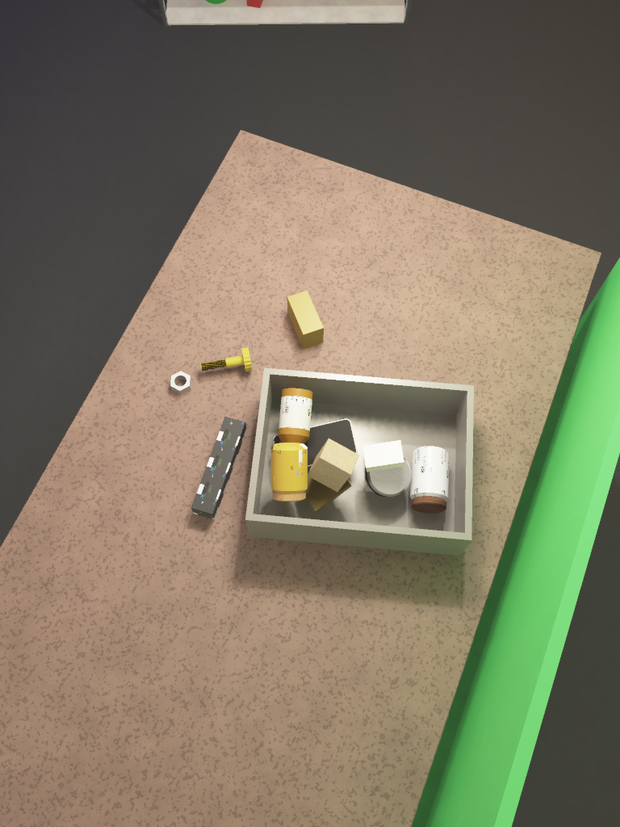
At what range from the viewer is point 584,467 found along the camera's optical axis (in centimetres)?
132.0

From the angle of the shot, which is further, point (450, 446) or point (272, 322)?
point (272, 322)

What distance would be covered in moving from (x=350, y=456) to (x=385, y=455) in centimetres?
7.4

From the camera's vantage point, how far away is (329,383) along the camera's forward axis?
5.148ft

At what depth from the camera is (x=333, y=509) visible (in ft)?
5.168

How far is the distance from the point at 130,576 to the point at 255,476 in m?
0.307

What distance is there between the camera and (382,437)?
1633mm

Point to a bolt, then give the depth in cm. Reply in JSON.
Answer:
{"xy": [230, 362], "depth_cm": 166.2}

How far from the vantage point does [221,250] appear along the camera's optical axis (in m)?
1.804

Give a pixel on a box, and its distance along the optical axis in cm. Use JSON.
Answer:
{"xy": [219, 468], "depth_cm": 156.8}

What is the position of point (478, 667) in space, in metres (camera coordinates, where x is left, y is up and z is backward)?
(-0.325, -0.491, -1.579)

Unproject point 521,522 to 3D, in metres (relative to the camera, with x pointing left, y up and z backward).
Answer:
(-0.453, -0.233, -1.753)

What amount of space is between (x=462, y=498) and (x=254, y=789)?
24.35 inches

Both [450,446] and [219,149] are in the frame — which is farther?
[219,149]

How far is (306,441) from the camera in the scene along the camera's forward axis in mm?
1538

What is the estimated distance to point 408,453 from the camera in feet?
5.317

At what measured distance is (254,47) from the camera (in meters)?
2.992

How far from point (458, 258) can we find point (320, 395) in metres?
0.467

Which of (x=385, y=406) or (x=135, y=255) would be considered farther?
(x=135, y=255)
